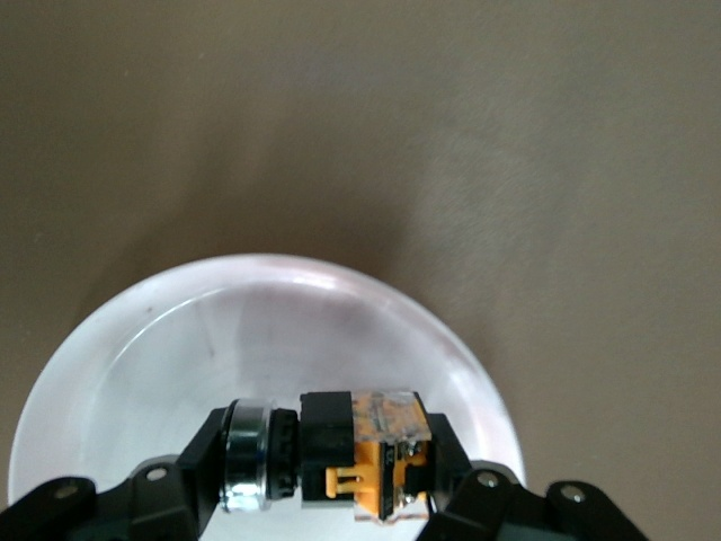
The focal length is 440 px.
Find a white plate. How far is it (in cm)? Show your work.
Pixel: (208, 333)
Opposite edges: (37, 382), (480, 364)
Span in the image = sqrt((480 - 37)**2 + (382 - 364)**2) = 443 px
Actual span ~ 15.8 cm
Depth = focal length * actual span / span in the image = 440 * 15.8 / 443 = 15.7 cm
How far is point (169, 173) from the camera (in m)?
0.16
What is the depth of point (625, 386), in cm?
16.9
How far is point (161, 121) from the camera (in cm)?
15.9
